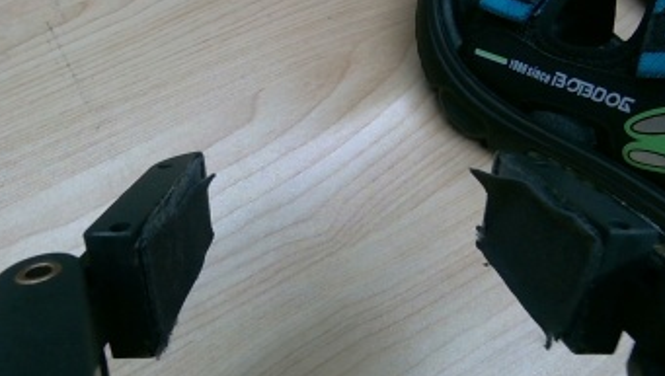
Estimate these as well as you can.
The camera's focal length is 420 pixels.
Query: What depth would a depth sensor at the camera report for the black sandal seen at [589, 65]? Use a full sentence.
Result: The depth of the black sandal seen at [589, 65] is 14.4 cm.
Query: depth from camera for pixel [402, 297]
Use a full sentence.
Result: As far as I can tell, pixel [402, 297] is 15.9 cm from the camera.
Query: How much distance separates the camera from pixel [178, 30]? Use a full sentence.
Result: From where the picture was taken, pixel [178, 30] is about 20.8 cm away.
Query: distance camera pixel [353, 273]
Use a full sentence.
Result: The estimated depth of pixel [353, 273] from the camera is 16.1 cm.
